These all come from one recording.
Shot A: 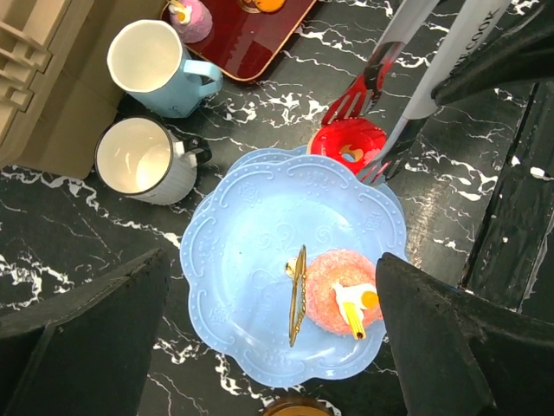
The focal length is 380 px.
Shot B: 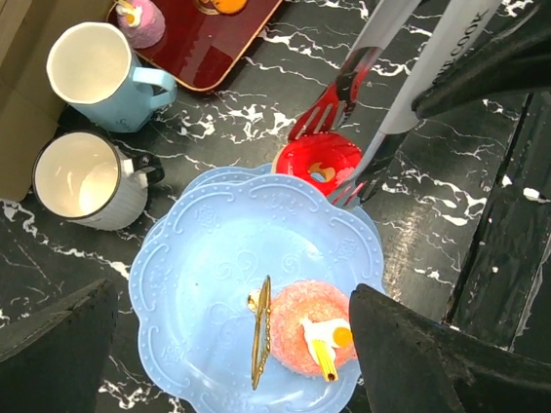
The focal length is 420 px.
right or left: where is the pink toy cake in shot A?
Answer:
left
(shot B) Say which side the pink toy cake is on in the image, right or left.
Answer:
left
